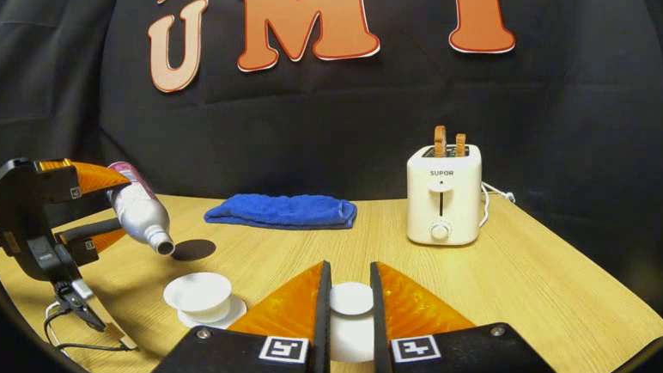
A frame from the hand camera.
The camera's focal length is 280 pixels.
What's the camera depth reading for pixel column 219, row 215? About 69 cm.
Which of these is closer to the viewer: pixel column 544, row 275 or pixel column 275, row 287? Pixel column 544, row 275.
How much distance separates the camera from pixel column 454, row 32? About 47 cm.
